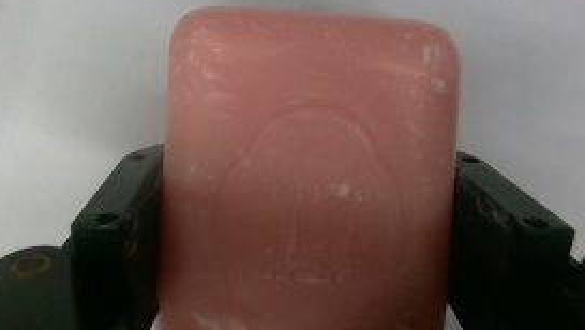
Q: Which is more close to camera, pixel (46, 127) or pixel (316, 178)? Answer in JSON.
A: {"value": "pixel (316, 178)"}
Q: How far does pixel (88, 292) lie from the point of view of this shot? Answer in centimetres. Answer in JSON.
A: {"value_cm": 6.8}
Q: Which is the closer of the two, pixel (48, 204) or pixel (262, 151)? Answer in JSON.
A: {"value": "pixel (262, 151)"}
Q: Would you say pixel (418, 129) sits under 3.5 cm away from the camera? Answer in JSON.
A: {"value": false}
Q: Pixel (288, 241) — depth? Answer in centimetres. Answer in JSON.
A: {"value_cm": 7.0}
